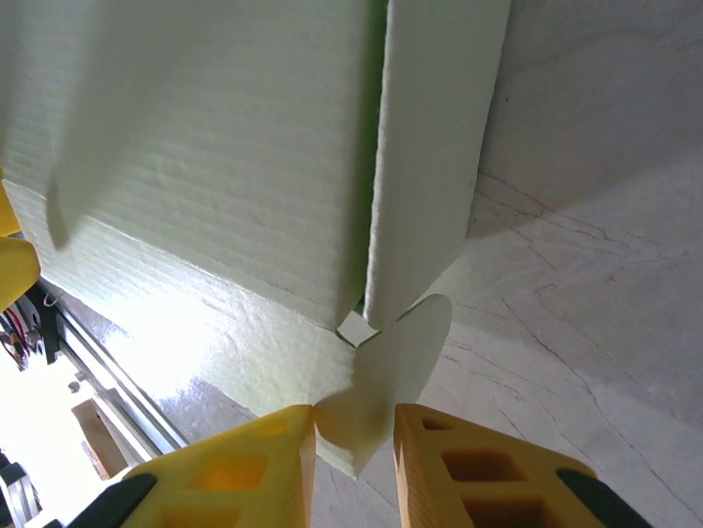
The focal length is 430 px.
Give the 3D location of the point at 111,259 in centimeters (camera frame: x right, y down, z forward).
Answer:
(-6.6, -0.2, 12.0)

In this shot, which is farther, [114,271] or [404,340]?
[114,271]

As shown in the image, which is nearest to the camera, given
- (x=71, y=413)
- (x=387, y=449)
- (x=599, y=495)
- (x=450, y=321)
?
(x=599, y=495)

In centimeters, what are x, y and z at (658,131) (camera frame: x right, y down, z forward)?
(5.6, -2.4, 7.6)

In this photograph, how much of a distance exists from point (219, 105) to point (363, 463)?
78 millimetres

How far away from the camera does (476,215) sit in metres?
0.101

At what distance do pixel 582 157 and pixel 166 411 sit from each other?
0.252 meters

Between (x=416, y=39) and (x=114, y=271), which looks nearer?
(x=416, y=39)

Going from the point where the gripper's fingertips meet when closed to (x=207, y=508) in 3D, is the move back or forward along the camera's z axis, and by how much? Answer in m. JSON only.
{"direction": "back", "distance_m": 0.034}

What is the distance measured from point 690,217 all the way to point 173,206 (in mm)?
101

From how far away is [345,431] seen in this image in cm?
8.8

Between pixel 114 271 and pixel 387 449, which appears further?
pixel 387 449

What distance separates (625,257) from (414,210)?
0.046m

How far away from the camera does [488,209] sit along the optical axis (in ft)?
0.325

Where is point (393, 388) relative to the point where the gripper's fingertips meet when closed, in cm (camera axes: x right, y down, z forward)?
(0.9, -0.8, 0.3)

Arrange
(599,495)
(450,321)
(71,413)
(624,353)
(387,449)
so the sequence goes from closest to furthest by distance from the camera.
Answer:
(599,495)
(624,353)
(450,321)
(387,449)
(71,413)

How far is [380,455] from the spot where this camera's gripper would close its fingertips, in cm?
6.8

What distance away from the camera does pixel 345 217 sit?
6.7cm

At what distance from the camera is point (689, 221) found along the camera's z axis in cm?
7.8

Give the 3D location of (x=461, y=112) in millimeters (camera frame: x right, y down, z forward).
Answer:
(22, -29, 81)

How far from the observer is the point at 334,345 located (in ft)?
0.259

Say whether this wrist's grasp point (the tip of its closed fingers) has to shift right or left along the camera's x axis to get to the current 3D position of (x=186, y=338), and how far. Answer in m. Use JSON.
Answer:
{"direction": "left", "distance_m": 0.044}

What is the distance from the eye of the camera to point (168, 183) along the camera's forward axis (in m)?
0.091

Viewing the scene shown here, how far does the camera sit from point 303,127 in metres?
0.066

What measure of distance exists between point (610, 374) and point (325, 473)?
4.78 inches

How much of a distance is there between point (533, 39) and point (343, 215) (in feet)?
0.175

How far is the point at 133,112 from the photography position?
9.2 centimetres
